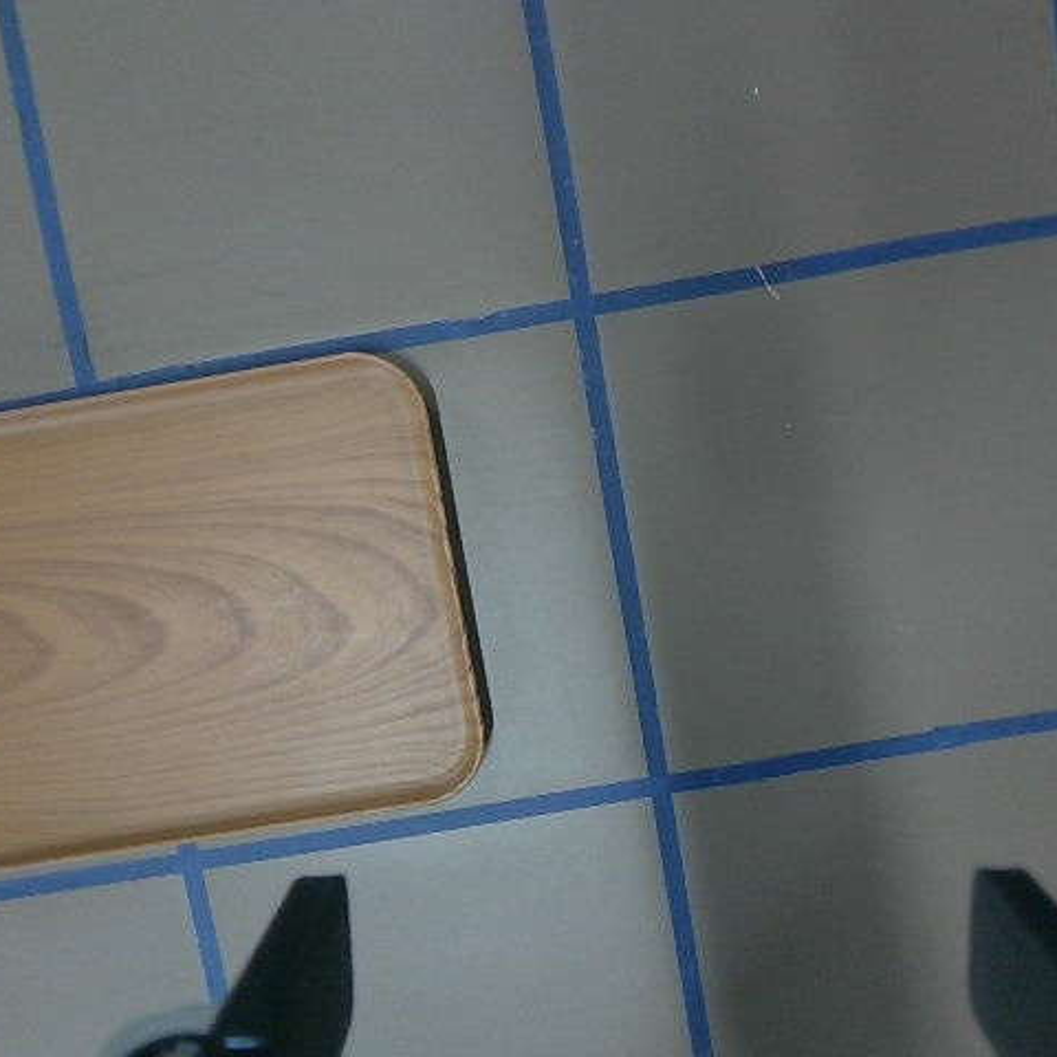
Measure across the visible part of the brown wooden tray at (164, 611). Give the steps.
Physical size ~ 22.4 cm
Edges: (114, 394), (189, 837)
Size in pixels = sqrt((189 - 114)**2 + (837 - 394)**2) = 449 px
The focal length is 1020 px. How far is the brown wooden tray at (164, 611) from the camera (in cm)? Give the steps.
Distance = focal length * physical size / size in pixels = 1020 * 22.4 / 449 = 50.9 cm
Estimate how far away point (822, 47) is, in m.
0.475
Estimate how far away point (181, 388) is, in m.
0.492
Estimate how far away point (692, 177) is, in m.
0.482
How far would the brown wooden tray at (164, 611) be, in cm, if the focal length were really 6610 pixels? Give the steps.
Distance = focal length * physical size / size in pixels = 6610 * 22.4 / 449 = 329.8 cm
